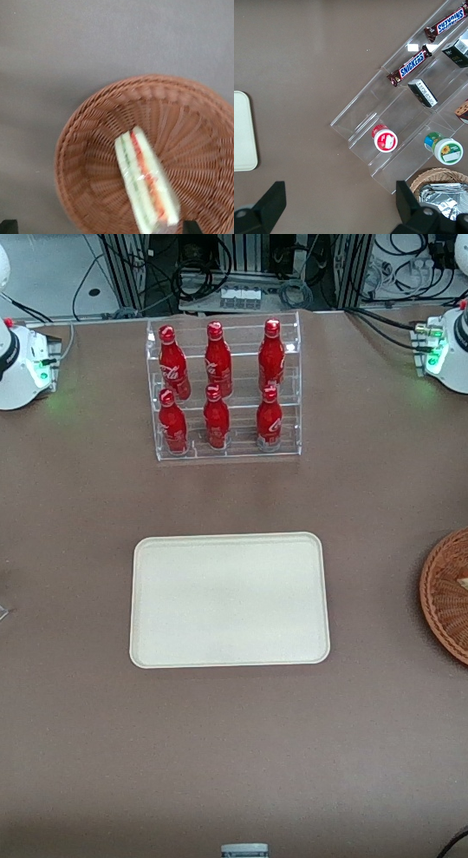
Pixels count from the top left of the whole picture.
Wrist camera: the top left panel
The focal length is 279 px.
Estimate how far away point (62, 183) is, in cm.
42.2
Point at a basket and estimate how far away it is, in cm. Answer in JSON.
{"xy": [86, 174], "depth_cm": 45.9}
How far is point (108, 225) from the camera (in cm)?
46.2
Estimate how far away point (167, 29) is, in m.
0.406
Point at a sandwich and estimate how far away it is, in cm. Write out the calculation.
Location: (145, 183)
Endpoints: (126, 192), (166, 177)
Apparent span = sqrt((166 - 126)^2 + (192 - 177)^2) = 43 px
Physical span ≈ 5.7 cm
Distance = focal length * physical span / apparent span = 279 * 5.7 / 43 = 37.0 cm
